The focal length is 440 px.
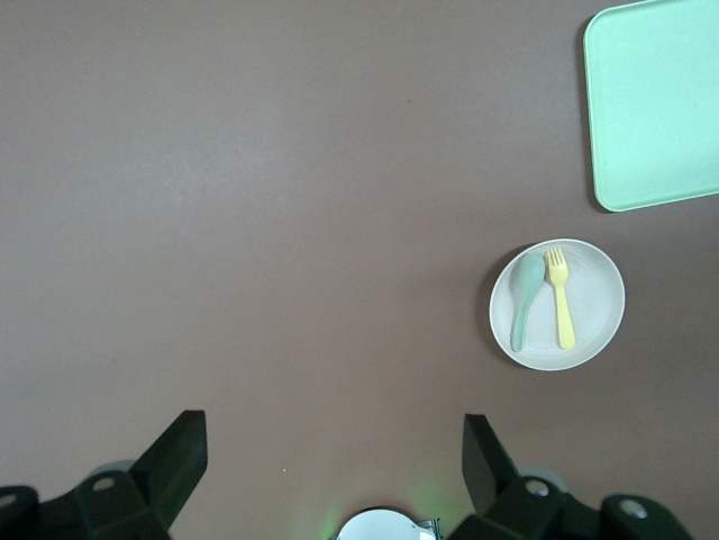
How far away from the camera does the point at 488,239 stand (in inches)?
24.87

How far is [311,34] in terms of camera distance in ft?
1.870

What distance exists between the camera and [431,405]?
68.5 centimetres

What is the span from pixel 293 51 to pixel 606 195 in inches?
18.78

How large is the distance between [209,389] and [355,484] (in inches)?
11.13

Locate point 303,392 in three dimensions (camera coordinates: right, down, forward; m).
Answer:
(-0.092, 0.182, 0.677)

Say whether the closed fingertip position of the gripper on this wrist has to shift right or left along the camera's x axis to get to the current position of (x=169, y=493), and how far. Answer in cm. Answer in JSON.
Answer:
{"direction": "left", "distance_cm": 4.5}

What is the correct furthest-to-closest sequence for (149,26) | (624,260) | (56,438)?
(56,438) > (624,260) > (149,26)

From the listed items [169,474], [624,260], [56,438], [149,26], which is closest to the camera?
[169,474]

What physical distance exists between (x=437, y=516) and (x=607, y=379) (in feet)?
1.173

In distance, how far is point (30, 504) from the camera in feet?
0.322

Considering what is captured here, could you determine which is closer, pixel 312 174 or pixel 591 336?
pixel 312 174

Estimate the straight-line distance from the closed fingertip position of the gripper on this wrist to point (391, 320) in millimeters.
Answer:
493

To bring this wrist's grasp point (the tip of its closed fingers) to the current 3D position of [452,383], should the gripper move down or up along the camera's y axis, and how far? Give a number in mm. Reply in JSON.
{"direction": "down", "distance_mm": 106}

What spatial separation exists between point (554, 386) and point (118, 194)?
2.332 ft

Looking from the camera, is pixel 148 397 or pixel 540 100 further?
pixel 148 397

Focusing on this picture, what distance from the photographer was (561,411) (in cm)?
69.0

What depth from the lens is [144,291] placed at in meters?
0.640

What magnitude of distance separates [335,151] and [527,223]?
29.3 centimetres

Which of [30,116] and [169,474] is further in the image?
[30,116]

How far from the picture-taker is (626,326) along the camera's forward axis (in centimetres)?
66.3

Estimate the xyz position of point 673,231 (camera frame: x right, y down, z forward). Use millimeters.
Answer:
(455, -64, 633)

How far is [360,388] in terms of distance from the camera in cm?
67.7

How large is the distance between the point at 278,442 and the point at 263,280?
266 mm

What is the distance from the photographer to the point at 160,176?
0.605 metres

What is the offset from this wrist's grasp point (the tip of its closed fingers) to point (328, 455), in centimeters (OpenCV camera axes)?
(-4.5, 22.8, 53.6)

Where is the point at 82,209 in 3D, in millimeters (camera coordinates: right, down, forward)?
(-398, -92, 613)
